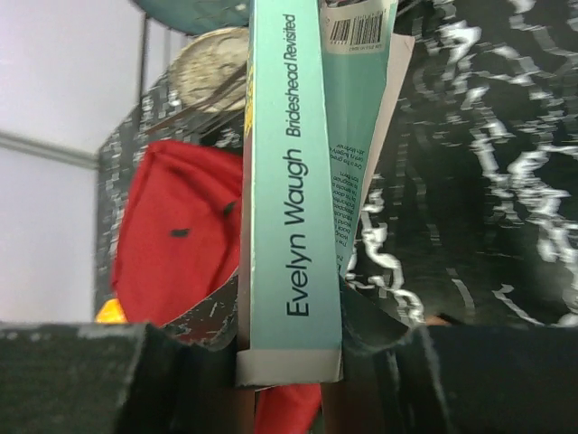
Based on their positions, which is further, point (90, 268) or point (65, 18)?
point (90, 268)

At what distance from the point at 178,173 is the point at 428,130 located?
321 millimetres

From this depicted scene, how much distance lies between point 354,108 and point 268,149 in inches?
2.48

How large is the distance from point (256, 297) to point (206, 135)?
0.525 meters

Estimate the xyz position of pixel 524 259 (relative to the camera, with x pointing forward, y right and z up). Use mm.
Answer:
(264, 175, -29)

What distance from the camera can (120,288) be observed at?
55.9 centimetres

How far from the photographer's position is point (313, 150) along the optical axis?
8.6 centimetres

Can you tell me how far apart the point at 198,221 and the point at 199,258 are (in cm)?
4.4

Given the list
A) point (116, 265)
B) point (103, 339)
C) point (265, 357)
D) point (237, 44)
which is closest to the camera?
point (103, 339)

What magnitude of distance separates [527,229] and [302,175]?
0.832ft

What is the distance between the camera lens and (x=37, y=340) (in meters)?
0.031

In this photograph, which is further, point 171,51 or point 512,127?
point 171,51

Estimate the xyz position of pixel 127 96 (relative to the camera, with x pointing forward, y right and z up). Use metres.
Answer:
(0.789, -0.371, 0.280)

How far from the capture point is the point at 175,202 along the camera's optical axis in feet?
1.495

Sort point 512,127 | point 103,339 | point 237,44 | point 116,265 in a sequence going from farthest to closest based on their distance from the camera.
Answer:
point 116,265 → point 237,44 → point 512,127 → point 103,339

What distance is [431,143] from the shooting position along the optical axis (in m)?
0.328

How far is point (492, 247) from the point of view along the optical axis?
280mm

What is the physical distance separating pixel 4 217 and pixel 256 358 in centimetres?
92.6

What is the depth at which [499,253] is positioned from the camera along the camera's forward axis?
276 millimetres

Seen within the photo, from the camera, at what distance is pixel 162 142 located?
1.631 ft

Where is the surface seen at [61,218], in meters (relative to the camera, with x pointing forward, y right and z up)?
(0.839, -0.553, 0.006)

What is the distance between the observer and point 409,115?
347 mm
